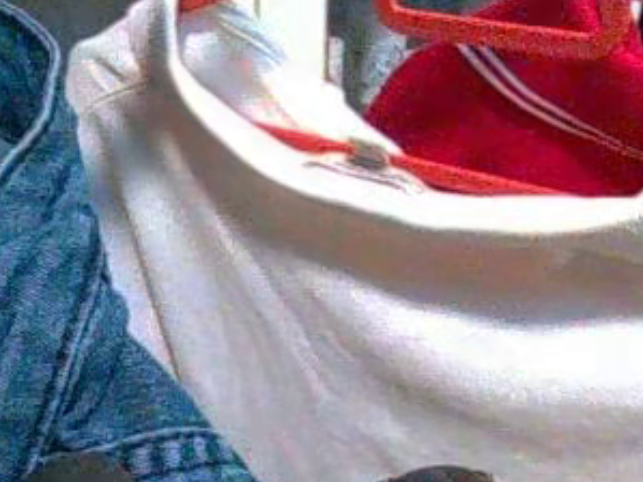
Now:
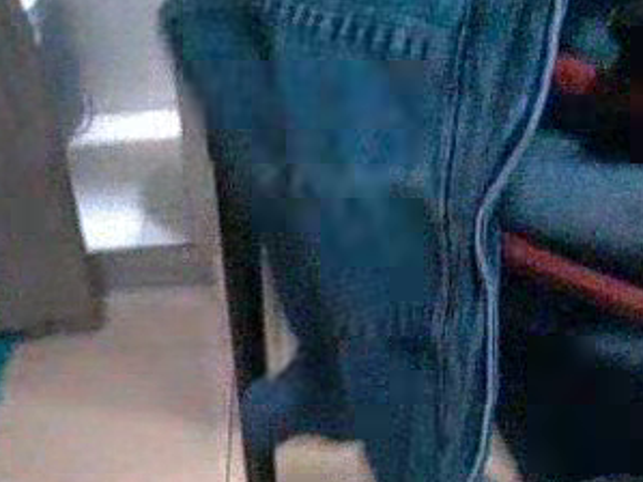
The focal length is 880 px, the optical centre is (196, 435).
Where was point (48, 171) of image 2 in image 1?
out of view
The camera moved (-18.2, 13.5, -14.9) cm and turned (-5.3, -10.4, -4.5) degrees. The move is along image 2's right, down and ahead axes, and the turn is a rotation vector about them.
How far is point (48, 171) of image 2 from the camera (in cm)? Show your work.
In image 1: out of view, so can't triangulate
Estimated depth ≈ 124.6 cm
